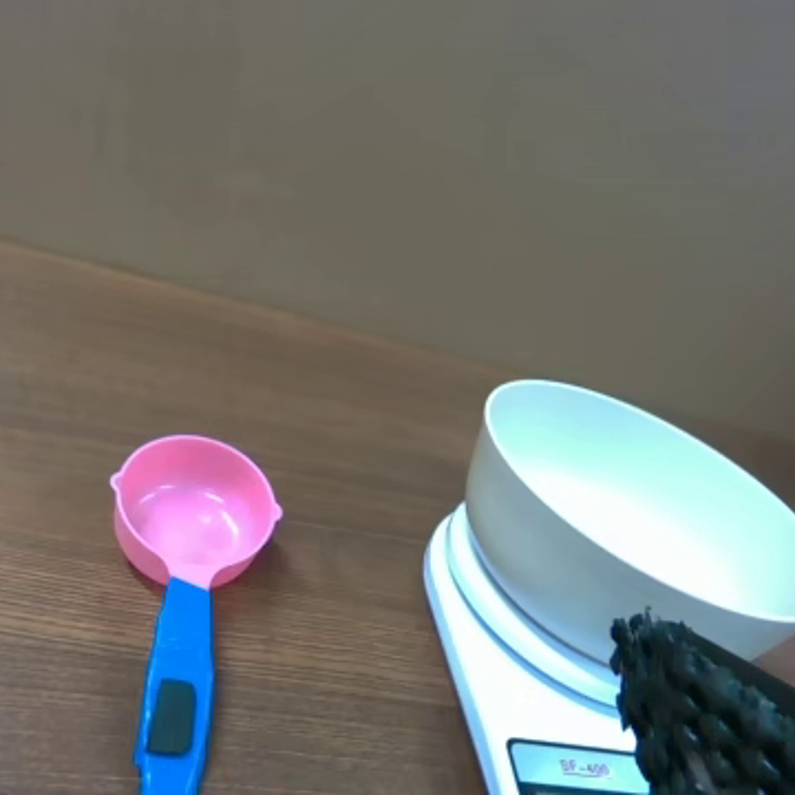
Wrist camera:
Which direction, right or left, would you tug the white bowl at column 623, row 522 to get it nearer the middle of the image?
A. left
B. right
A.
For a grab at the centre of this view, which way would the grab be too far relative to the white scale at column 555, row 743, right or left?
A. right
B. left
B.
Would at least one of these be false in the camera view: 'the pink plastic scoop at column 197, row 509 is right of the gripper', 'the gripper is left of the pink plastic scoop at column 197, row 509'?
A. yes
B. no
A.
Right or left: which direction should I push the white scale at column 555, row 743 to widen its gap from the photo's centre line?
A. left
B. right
B.
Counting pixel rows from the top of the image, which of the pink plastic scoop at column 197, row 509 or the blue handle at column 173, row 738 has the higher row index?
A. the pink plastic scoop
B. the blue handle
B.
